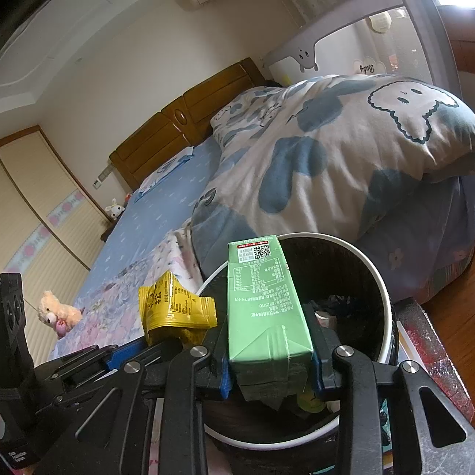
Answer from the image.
Across, is the carton bigger than 1.7 centimetres?
1. Yes 2. No
1
What depth does the camera see the carton at?
1. 5.9 centimetres 2. 3.5 centimetres 3. 16.9 centimetres 4. 10.0 centimetres
4
